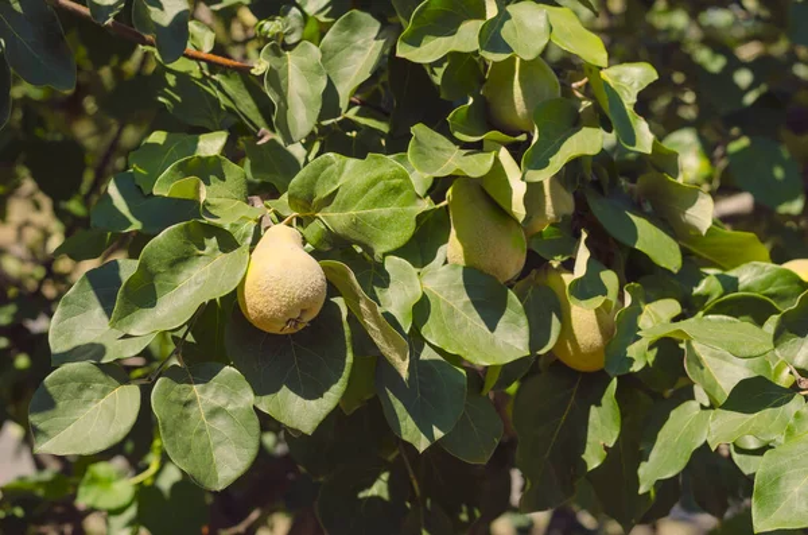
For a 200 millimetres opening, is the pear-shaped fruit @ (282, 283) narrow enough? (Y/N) Y
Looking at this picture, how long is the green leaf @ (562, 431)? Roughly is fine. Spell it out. One hundred eighteen millimetres
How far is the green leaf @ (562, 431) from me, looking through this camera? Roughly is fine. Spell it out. One thousand two hundred ninety-four millimetres
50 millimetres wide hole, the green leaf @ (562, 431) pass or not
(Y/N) N
